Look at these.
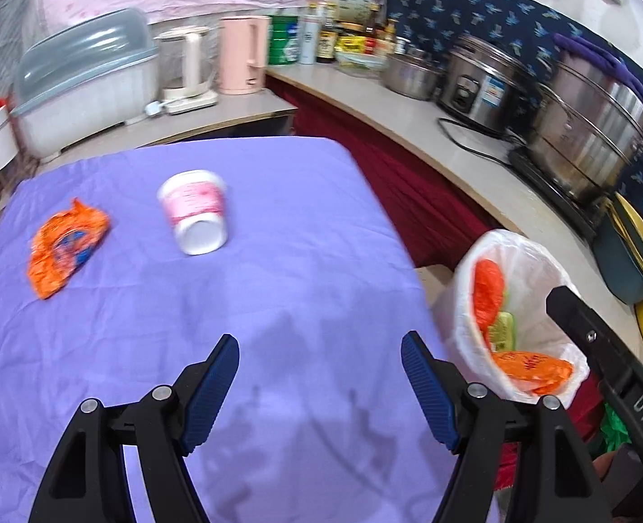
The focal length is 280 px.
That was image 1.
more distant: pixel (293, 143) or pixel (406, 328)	pixel (293, 143)
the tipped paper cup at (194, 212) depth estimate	26 cm
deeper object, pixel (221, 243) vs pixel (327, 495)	pixel (221, 243)
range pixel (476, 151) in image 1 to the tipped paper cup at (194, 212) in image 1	56 cm
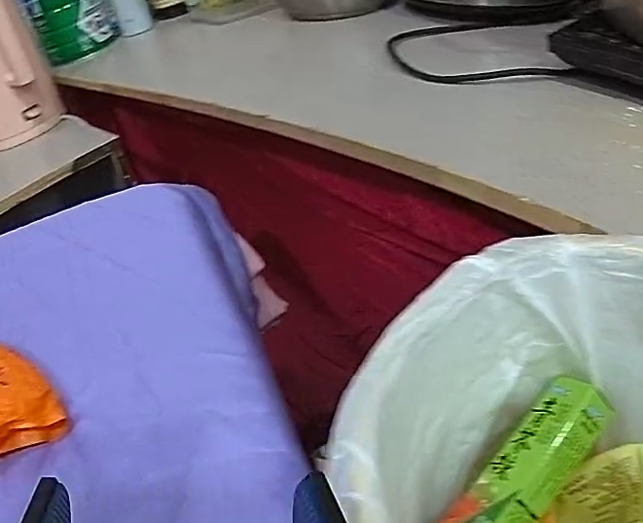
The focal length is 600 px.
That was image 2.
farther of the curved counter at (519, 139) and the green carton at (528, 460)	the curved counter
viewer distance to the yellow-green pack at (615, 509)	34 cm
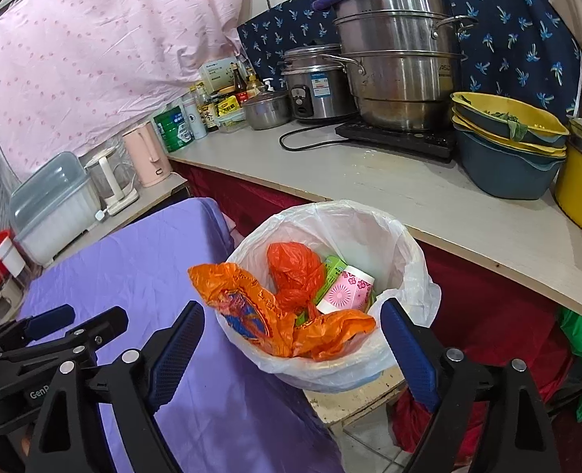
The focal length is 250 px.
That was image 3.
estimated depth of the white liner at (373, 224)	34 cm
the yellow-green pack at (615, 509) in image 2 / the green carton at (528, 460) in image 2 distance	8 cm
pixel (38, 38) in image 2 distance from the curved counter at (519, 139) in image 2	80 cm
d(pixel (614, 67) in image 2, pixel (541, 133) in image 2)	12 cm
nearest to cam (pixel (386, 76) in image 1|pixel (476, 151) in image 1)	pixel (476, 151) in image 1
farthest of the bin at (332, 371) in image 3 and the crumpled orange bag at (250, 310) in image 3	the crumpled orange bag
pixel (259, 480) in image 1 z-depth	16 cm
